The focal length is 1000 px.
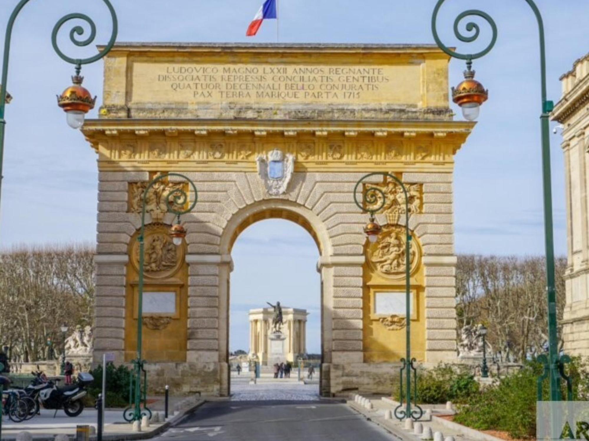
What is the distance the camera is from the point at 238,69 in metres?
39.5

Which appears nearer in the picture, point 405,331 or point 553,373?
point 553,373

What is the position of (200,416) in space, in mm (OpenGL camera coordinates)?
(-2740, -5751, -29438)

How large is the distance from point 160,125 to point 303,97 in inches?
224

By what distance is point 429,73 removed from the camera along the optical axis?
39.3 m

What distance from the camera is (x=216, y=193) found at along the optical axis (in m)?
38.7

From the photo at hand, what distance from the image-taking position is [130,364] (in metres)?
37.5

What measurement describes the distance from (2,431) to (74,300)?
42.4 metres

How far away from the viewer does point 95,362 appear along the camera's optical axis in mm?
37500

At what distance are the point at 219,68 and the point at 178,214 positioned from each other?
12360mm

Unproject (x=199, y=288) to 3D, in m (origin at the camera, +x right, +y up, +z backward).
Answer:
(-3.62, -2.59, -38.16)

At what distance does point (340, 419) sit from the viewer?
28.1 meters

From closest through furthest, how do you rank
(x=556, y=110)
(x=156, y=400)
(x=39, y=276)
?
(x=156, y=400)
(x=556, y=110)
(x=39, y=276)

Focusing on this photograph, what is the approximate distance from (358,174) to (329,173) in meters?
1.10

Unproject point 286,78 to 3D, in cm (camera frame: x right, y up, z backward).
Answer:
(-33, 556, -3941)

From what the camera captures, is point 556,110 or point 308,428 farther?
point 556,110

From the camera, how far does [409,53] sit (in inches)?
1553

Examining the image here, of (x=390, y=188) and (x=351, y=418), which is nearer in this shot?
(x=351, y=418)

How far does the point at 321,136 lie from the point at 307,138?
23.2 inches

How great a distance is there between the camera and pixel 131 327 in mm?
38031

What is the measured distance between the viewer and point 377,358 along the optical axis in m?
38.0

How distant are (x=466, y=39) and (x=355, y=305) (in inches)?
886

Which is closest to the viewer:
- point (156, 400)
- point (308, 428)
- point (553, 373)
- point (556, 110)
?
point (553, 373)
